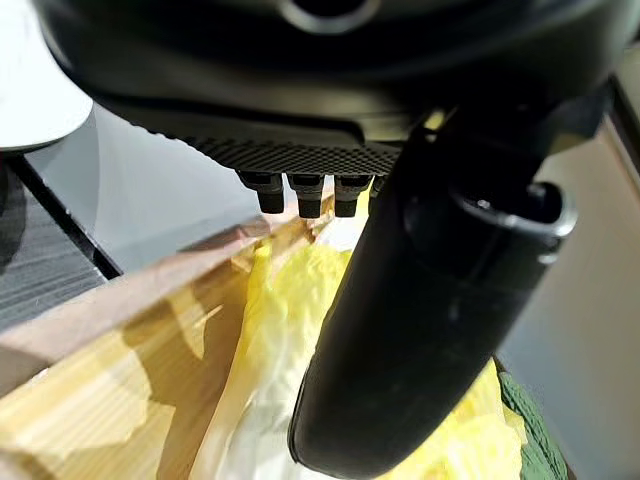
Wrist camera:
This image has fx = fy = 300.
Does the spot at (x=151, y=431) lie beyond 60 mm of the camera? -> Yes
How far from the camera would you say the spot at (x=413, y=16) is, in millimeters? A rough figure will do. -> 39 mm
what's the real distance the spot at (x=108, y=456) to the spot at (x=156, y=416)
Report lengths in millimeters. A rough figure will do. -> 19 mm
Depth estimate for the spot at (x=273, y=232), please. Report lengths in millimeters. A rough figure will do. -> 198 mm
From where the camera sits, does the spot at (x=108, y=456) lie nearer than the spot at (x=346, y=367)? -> No
